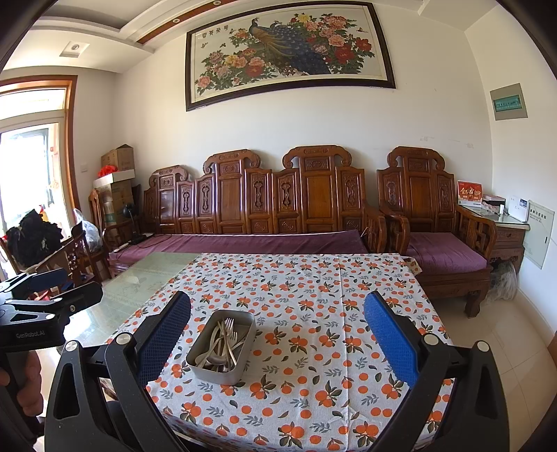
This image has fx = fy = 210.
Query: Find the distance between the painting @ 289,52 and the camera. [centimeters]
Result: About 127.2 cm from the camera.
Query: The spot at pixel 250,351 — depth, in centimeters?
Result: Roughly 47.5 cm from the viewpoint.
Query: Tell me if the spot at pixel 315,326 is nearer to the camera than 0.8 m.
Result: Yes
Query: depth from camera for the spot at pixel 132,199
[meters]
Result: About 1.888 m.
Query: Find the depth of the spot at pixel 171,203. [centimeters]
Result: That's 187.9 cm.
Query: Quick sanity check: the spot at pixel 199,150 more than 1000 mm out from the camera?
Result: Yes
